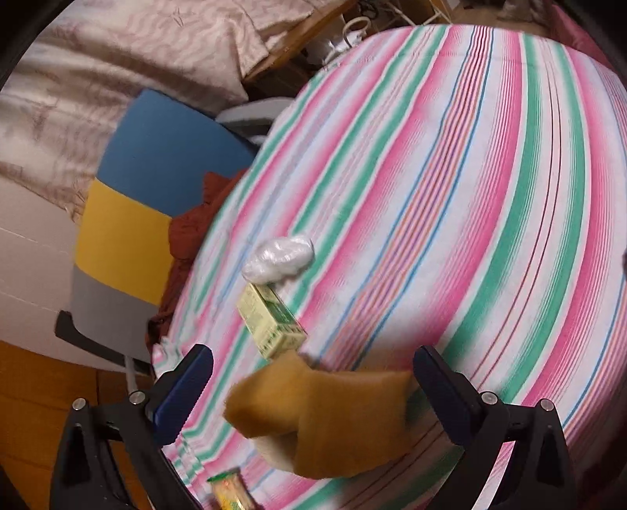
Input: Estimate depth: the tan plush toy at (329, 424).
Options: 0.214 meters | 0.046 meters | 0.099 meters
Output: 0.099 meters
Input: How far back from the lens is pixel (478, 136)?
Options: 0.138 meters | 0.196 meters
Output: 0.138 meters
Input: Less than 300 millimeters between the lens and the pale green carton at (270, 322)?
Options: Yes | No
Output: Yes
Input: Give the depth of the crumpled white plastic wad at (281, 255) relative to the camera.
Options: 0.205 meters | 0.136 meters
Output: 0.205 meters
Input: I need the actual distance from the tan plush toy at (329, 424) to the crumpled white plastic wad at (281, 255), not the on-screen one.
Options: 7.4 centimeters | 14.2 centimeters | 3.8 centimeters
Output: 14.2 centimeters
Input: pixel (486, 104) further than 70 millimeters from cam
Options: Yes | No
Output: Yes
